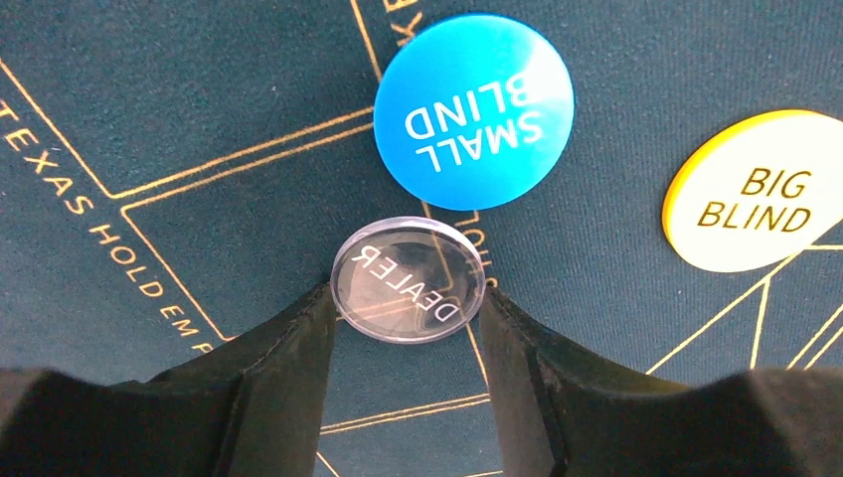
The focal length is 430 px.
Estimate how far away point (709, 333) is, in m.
0.16
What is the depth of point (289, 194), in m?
0.13
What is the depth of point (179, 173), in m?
0.12
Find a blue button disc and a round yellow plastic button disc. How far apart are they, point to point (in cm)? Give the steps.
Blue button disc: pixel (475, 91), depth ≈ 10.3 cm
Round yellow plastic button disc: pixel (754, 201), depth ≈ 12.1 cm
Gap across the image ≈ 8.6 cm
Depth gap = 12.1 − 10.3 = 1.8 cm
Straight-line distance = √(gap across the image² + depth gap²) = √(8.6² + 1.8²) = 8.8 cm
